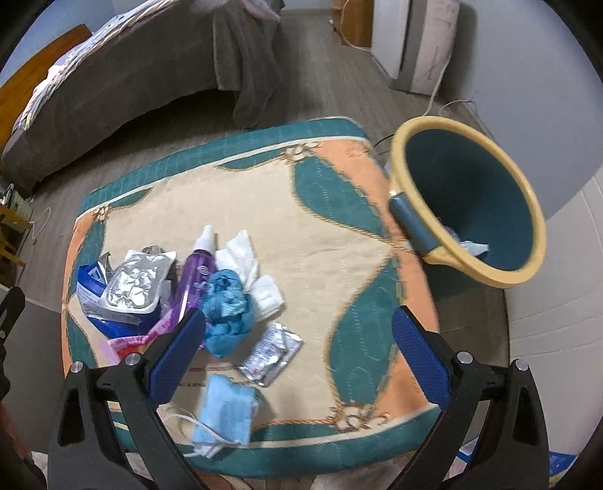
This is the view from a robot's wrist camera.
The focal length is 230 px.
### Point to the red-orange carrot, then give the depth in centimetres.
I can't see the red-orange carrot here.

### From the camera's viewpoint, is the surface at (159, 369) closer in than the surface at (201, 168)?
yes

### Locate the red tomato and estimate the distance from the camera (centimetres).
I can't find the red tomato in this picture.

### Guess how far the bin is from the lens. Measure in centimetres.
34.9 centimeters

